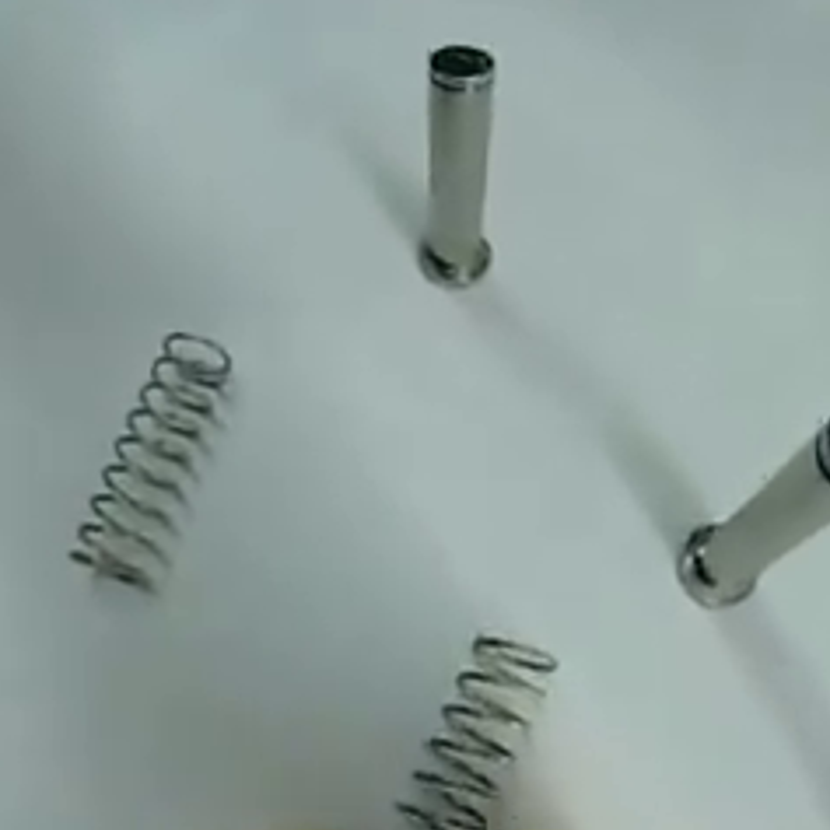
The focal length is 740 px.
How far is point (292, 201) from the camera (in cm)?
17.4
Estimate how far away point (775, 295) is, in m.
0.16
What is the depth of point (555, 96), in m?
0.19
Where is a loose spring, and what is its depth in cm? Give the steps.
Pixel: (471, 740)
Opposite edges: (421, 762), (501, 800)
Apparent size = sqrt((501 - 421)^2 + (800 - 762)^2) = 89 px
Actual size ≈ 1.6 cm
Distance from the camera = focal length * actual size / apparent size = 740 * 1.6 / 89 = 13.3 cm
